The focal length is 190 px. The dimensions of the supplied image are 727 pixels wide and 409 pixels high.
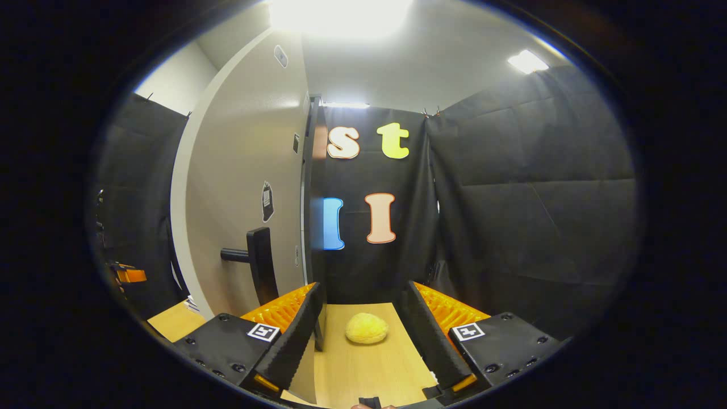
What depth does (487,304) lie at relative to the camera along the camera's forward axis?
538mm

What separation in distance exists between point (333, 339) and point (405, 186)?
973 millimetres

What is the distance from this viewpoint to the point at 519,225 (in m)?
0.47

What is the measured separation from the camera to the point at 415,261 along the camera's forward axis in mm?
989

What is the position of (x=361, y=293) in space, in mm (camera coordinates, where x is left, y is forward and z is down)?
(15, 948, 555)

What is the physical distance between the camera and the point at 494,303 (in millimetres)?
498

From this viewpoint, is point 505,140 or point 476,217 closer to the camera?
point 505,140

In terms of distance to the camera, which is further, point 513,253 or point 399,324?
point 399,324

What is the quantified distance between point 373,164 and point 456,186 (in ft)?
1.59

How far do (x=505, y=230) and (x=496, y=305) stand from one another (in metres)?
0.36

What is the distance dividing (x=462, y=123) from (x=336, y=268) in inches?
44.05

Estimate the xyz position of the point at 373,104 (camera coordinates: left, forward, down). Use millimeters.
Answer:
(-71, 1181, -900)

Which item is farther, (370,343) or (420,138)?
(420,138)

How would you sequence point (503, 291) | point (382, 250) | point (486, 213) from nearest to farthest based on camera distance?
1. point (503, 291)
2. point (486, 213)
3. point (382, 250)

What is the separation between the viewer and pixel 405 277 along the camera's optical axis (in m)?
0.99

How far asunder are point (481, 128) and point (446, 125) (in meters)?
0.30

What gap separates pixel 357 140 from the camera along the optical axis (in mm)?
1018

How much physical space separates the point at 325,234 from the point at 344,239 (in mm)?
110

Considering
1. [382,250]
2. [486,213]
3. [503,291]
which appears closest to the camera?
[503,291]

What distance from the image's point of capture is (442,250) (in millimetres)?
949

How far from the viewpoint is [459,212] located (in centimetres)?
81.8

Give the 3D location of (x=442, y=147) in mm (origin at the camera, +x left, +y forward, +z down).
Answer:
(-461, 951, -407)

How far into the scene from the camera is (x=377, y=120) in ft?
3.51
